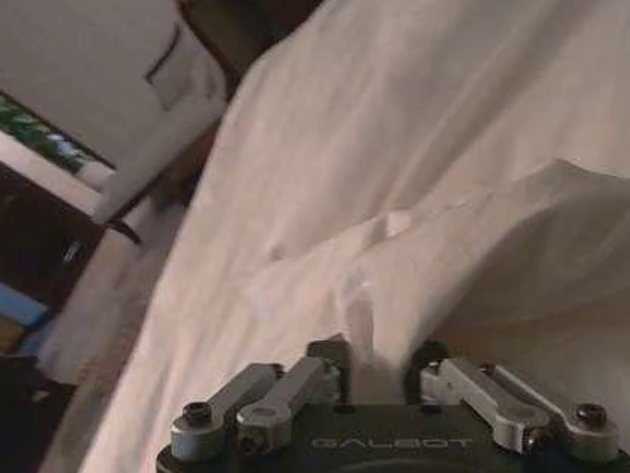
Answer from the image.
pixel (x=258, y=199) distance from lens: 3ft.
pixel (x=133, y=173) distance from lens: 12ft.
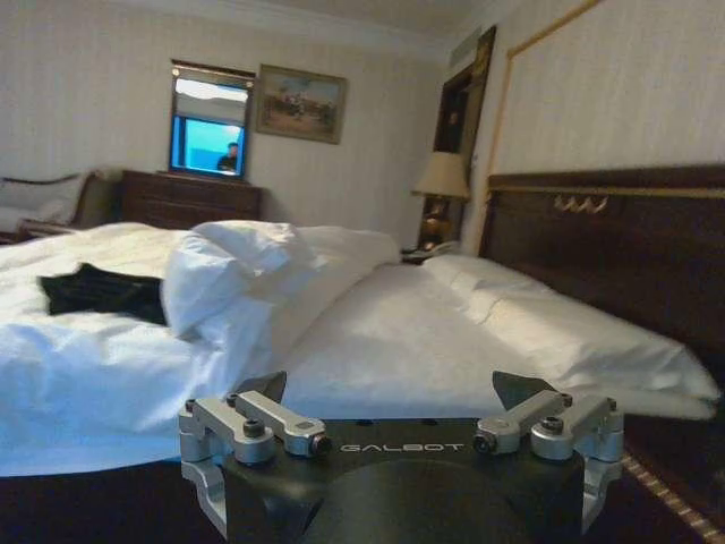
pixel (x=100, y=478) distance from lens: 3ft.
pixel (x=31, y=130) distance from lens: 13ft.
